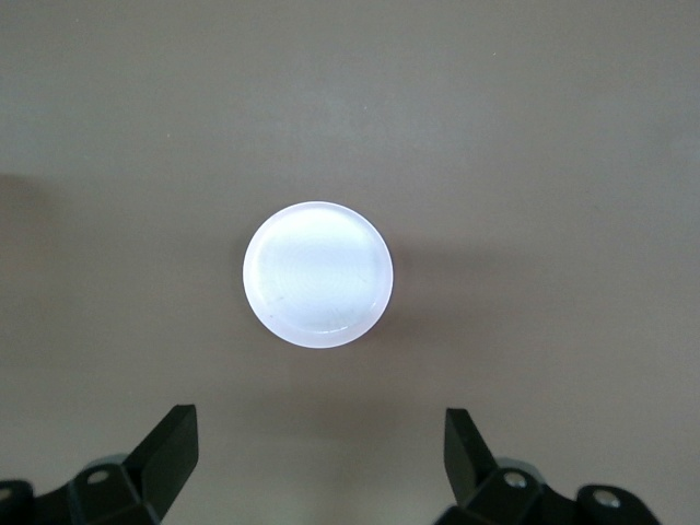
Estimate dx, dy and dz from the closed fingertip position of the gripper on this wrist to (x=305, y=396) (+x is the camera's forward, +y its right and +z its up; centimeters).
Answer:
(41.1, -5.3, -12.0)

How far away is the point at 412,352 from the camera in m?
0.559

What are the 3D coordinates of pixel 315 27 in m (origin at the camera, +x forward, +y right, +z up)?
(0.490, -0.043, 0.275)

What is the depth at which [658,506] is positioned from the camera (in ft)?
1.935

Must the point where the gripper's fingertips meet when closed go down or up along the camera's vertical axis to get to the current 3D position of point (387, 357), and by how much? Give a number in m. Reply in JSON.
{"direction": "down", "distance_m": 0.063}

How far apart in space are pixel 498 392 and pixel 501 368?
0.035m

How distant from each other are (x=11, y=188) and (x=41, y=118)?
0.322 ft

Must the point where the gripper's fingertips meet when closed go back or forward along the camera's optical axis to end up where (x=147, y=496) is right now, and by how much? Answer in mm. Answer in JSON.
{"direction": "back", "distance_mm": 49}

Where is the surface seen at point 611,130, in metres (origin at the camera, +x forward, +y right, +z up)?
(0.502, 0.310, 0.160)

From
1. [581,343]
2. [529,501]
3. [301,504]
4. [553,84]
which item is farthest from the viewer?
[301,504]

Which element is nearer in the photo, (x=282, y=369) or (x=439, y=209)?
(x=439, y=209)

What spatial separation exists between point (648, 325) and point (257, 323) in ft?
1.669

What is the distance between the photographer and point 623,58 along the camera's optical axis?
0.487 metres

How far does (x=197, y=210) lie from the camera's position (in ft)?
1.744

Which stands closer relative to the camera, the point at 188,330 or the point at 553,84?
the point at 553,84

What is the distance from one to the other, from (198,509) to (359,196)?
0.506 meters

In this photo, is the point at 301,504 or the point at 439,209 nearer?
the point at 439,209

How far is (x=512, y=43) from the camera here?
19.19 inches

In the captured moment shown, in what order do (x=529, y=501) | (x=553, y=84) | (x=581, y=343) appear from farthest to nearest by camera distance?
(x=581, y=343)
(x=553, y=84)
(x=529, y=501)

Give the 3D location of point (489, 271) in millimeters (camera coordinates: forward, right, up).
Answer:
(537, 173, -9)

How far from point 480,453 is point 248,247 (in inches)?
17.27

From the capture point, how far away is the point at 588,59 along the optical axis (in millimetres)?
489

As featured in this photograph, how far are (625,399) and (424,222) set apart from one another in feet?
1.193

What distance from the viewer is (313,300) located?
54.7 centimetres

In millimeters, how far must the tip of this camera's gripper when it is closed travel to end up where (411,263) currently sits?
388

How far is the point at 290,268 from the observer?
1.772 ft

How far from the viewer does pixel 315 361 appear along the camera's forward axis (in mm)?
565
